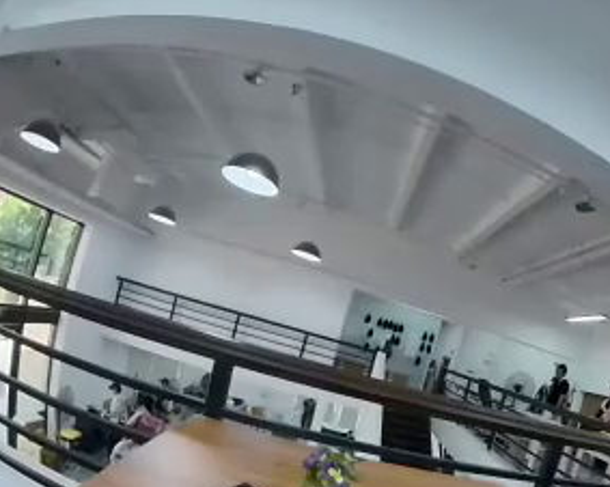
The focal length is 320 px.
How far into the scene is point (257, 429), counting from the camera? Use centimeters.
Approximately 97.1 cm.
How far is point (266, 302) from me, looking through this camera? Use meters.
I'd estimate 6.647 m.
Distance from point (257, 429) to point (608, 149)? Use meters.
roughly 1.776 m
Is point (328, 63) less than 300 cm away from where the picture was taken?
Yes
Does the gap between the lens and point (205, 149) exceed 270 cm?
Yes
